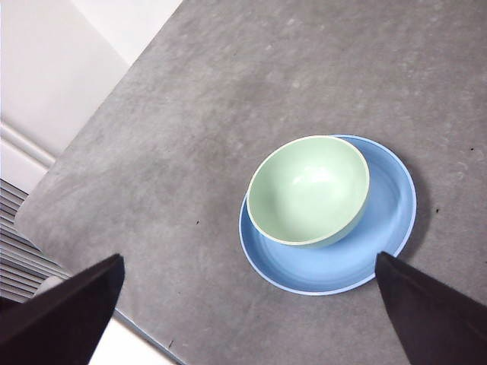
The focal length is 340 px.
- the blue plate at x=333, y=269 offset from gripper (L/R): Right by 0.087 meters.
- TCP vertical move in camera frame for the blue plate at x=333, y=269: Down.
- the green bowl at x=308, y=190 left or right of hand: Right.
